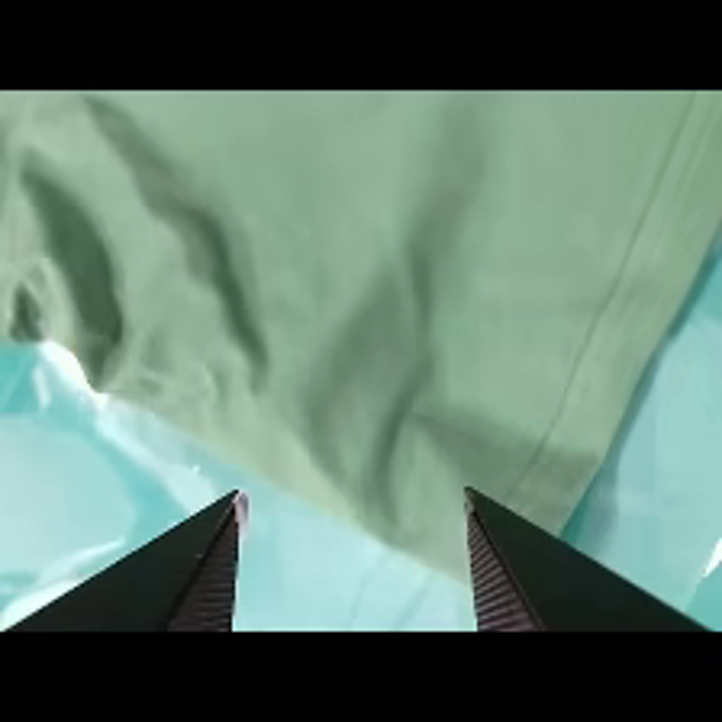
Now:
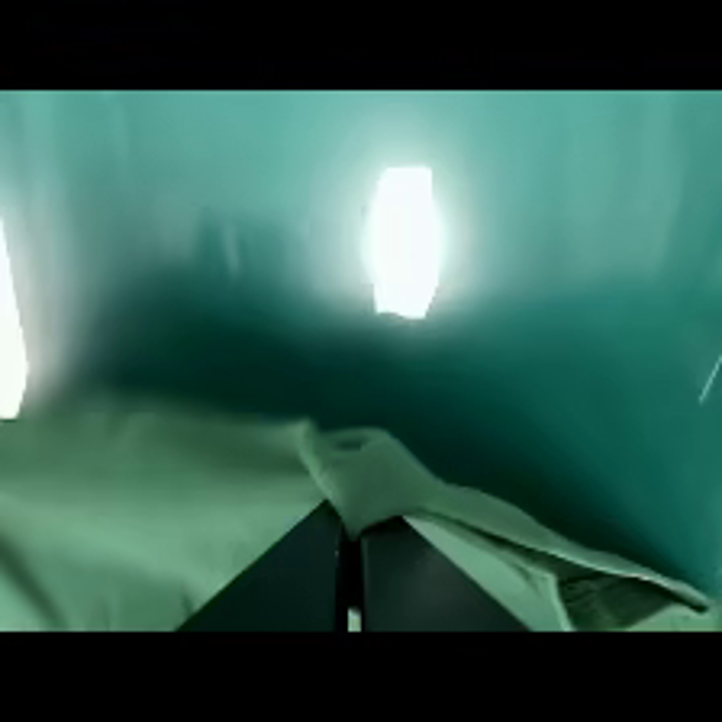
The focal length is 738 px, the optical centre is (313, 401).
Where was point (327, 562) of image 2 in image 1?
on the gripper
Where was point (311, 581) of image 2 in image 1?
on the gripper
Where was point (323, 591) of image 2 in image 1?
on the gripper
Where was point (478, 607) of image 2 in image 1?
on the gripper
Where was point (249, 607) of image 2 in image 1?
on the gripper
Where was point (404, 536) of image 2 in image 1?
on the gripper
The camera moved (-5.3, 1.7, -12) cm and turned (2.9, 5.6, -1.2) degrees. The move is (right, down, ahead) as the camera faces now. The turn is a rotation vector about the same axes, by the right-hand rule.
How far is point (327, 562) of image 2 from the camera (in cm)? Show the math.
Same point in image 1: it moves with the camera, so can't triangulate
Depth by eye: about 12.8 cm
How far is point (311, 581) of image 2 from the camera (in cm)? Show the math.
Same point in image 1: it moves with the camera, so can't triangulate
Depth by eye: about 11.9 cm
